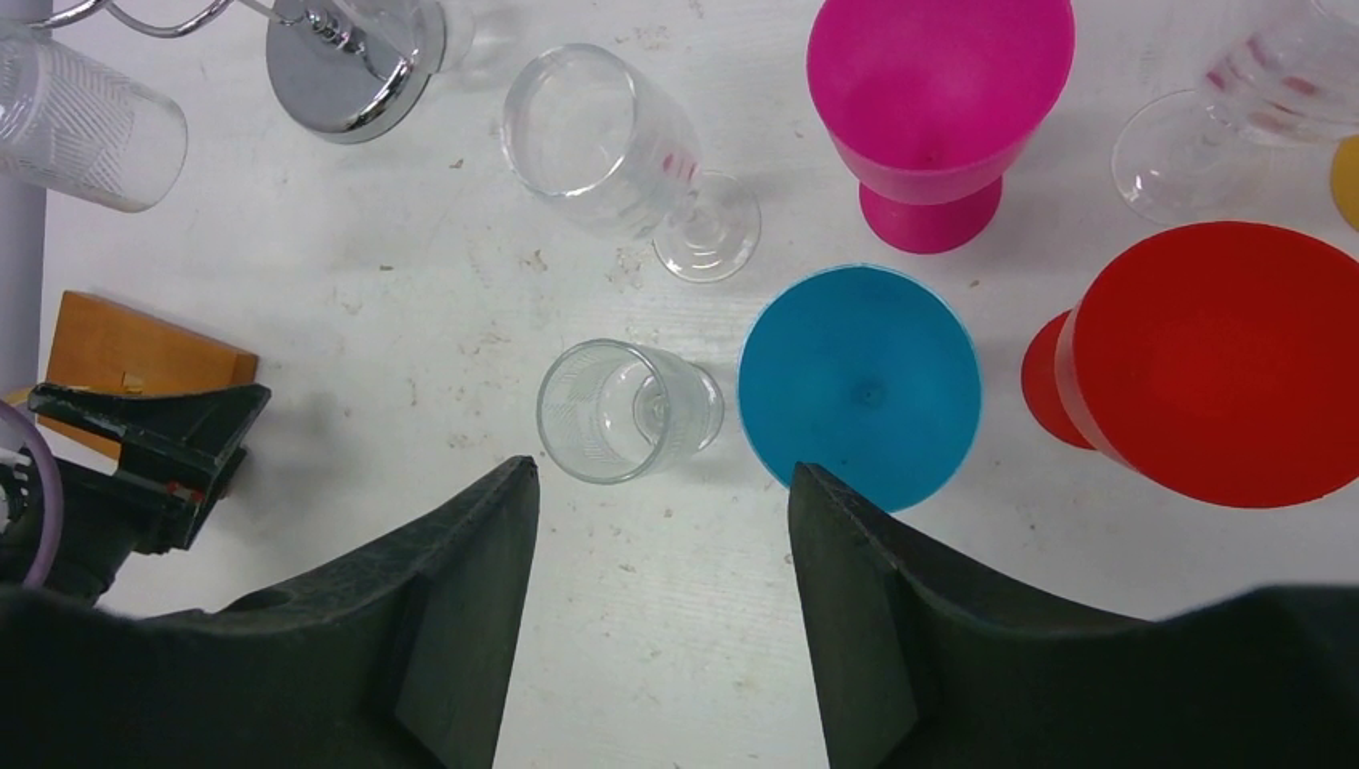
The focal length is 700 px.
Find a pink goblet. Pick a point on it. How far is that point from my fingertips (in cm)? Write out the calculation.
Where the fingertips would meet: pixel (660, 468), depth ≈ 14.9 cm
Pink goblet: pixel (936, 72), depth ≈ 24.3 cm
Forward = object depth - fingertip depth = 24.3 - 14.9 = 9.4 cm
Right of the fingertips ≈ 9.5 cm
Down from the fingertips ≈ -12.8 cm
Distance = sqrt(forward^2 + right^2 + down^2) = sqrt(9.4^2 + 9.5^2 + (-12.8)^2) = 18.5 cm
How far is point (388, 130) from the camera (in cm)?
50.7
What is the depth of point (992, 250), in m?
0.373
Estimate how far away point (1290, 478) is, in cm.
19.3
